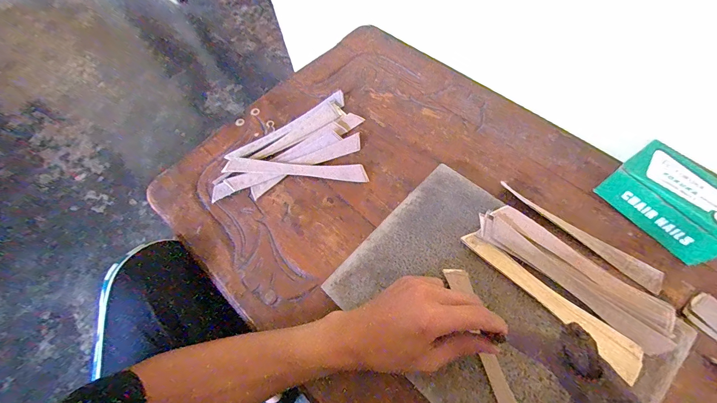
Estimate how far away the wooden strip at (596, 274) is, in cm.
33.4
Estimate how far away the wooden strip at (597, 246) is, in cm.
36.9
